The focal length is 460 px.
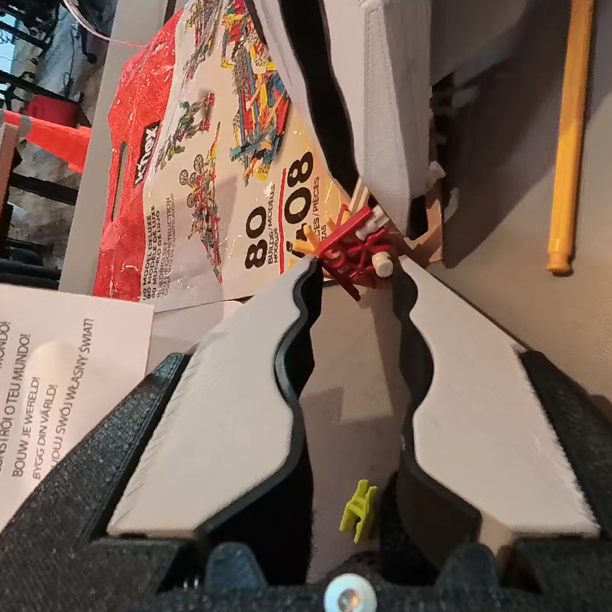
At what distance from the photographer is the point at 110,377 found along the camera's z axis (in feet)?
0.402

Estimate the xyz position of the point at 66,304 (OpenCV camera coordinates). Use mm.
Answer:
(-59, 0, 124)

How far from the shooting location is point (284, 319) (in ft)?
0.346

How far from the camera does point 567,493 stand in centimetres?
6.2

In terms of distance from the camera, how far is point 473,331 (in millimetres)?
97

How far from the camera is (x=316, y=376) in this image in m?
0.192

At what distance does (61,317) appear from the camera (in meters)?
0.123

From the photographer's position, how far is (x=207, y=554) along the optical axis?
2.53 inches

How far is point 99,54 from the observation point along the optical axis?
144.20 inches

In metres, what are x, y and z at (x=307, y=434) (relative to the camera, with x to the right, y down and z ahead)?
(0.002, 0.053, 0.190)

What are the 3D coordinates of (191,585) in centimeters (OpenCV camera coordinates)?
(-1.5, 3.8, 6.5)

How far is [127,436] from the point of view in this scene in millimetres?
80
